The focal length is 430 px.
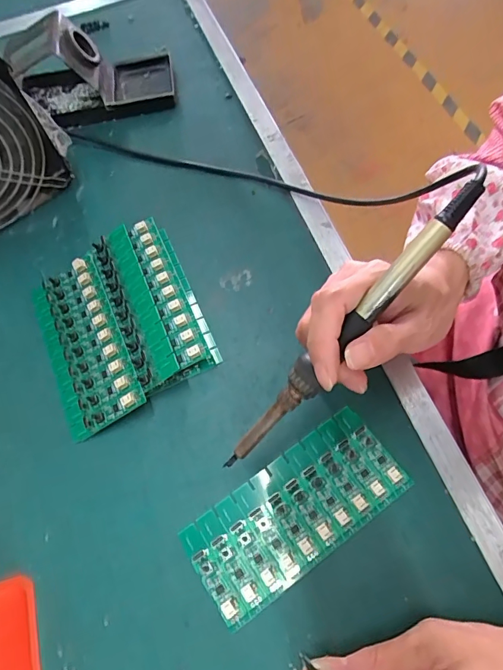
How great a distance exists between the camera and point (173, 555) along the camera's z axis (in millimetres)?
272

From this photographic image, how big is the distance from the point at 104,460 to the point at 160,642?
11.4 centimetres

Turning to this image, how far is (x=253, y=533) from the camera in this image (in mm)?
270

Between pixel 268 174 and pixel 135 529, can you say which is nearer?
pixel 135 529

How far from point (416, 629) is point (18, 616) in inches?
8.70

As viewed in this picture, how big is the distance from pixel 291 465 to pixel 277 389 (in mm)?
54

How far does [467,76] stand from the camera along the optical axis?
5.009 feet

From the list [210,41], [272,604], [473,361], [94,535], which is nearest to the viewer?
[272,604]

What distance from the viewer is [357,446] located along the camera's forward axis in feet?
0.937

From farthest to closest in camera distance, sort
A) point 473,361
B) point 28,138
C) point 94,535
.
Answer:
point 473,361 > point 28,138 > point 94,535

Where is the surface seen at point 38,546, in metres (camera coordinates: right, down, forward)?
(-0.137, 0.136, 0.280)

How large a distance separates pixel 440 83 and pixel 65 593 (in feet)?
6.022

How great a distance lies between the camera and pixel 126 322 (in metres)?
0.325

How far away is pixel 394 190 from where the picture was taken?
64.89 inches

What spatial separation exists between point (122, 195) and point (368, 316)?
0.887 ft

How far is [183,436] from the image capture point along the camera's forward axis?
303 mm

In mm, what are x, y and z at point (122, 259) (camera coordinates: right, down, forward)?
(-102, -60, 345)

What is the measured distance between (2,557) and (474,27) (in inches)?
83.58

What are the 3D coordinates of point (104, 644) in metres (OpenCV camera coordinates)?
(-0.086, 0.181, 0.254)

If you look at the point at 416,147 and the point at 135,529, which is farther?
the point at 416,147

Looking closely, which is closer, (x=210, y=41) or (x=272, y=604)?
(x=272, y=604)

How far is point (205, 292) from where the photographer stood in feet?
1.150

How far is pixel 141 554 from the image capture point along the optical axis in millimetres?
274
